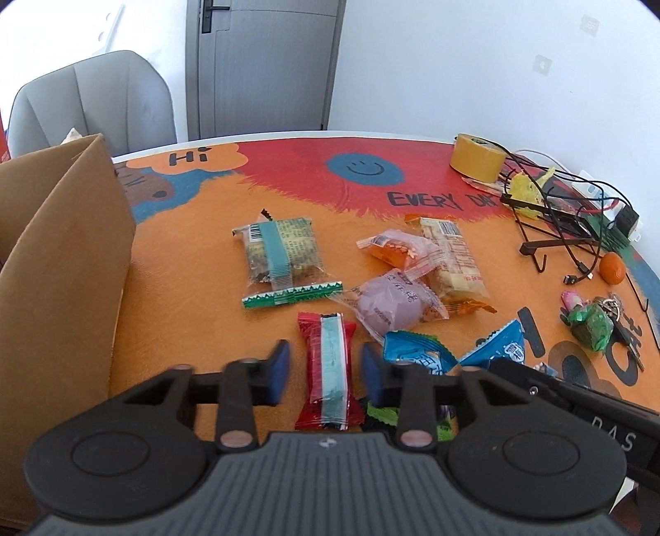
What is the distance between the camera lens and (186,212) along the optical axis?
0.254 metres

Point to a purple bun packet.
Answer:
[390, 303]

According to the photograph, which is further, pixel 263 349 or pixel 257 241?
pixel 257 241

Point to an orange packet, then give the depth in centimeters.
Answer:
(398,251), 20.6 centimeters

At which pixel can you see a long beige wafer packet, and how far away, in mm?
(453, 259), 213 mm

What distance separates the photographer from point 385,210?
292 millimetres

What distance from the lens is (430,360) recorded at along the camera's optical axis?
5.52 inches

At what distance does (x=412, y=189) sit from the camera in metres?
0.336

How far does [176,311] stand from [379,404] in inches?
5.60

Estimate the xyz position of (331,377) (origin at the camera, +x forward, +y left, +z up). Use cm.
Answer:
(12.7, -0.2, -4.3)

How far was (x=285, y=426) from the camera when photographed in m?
0.140

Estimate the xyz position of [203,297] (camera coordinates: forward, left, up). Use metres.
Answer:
(0.191, 0.081, -0.014)

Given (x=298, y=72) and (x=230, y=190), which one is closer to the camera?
(x=230, y=190)

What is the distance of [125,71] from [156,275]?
0.762 meters

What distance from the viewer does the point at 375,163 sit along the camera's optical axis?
0.374 metres

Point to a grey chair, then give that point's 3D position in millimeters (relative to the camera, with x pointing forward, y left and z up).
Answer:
(90, 98), at (516, 612, 462)

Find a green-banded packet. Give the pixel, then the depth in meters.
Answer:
[280, 251], 0.199 meters

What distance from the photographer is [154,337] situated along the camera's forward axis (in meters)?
0.164

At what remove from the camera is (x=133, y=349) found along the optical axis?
0.155 metres

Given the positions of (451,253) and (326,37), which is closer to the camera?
(451,253)

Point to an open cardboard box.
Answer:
[62,264]

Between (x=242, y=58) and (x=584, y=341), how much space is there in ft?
6.073

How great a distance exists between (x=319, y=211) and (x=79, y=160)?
206 mm
